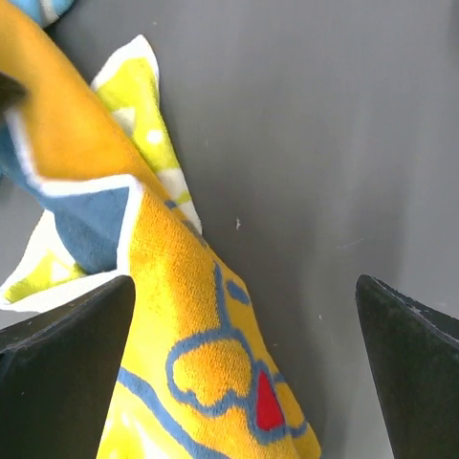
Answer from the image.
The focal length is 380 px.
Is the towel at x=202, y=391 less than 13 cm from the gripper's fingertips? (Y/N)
Y

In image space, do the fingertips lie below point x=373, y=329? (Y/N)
N

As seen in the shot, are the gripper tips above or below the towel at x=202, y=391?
above

